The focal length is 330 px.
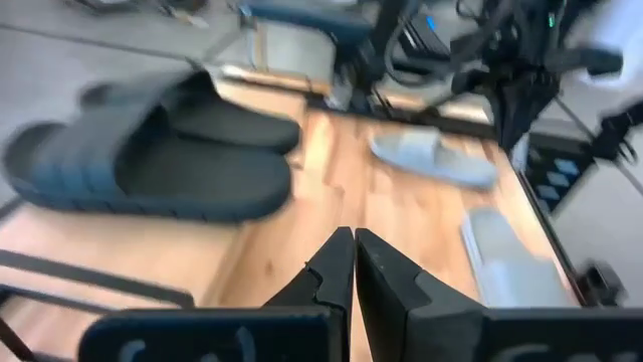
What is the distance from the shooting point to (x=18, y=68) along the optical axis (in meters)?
2.496

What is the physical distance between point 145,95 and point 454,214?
0.496 metres

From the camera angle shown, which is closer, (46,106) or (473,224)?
(473,224)

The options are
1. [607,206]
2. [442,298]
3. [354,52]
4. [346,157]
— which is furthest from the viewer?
[607,206]

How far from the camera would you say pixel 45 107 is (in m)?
2.151

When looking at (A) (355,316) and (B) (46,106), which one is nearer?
(A) (355,316)

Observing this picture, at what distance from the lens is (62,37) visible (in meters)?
3.032

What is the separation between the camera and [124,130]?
29.4 centimetres

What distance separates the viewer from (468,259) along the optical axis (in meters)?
0.493

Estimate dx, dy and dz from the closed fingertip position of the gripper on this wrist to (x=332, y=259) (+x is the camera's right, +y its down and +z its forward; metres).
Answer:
(-0.008, -0.001, -0.030)

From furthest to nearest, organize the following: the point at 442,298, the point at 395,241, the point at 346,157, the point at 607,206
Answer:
the point at 607,206 > the point at 346,157 > the point at 395,241 > the point at 442,298

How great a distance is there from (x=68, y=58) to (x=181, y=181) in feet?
10.909

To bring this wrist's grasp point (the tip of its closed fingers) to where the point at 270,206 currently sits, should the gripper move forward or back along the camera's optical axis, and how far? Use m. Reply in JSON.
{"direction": "forward", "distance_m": 0.189}

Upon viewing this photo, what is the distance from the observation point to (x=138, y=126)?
31.8 centimetres

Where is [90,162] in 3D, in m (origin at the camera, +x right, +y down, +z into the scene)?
(-0.195, -0.018, 0.269)

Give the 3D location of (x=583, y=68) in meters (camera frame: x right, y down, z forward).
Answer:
(0.247, -0.110, 0.307)

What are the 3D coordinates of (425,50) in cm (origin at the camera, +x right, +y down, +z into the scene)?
(30.4, -40.1, 97.5)

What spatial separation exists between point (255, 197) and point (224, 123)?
5.45 inches

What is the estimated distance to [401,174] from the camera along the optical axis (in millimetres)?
640

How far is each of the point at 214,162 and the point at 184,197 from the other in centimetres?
5.4

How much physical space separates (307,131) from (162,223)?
46.5cm

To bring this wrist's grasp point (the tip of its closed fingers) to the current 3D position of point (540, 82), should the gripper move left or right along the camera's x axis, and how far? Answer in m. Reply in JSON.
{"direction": "right", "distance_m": 0.214}

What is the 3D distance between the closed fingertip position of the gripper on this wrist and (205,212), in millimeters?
212

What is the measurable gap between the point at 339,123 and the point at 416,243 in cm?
36.6

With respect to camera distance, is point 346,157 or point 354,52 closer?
point 346,157

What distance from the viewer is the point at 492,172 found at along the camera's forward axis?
0.641 m

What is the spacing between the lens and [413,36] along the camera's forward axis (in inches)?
41.00
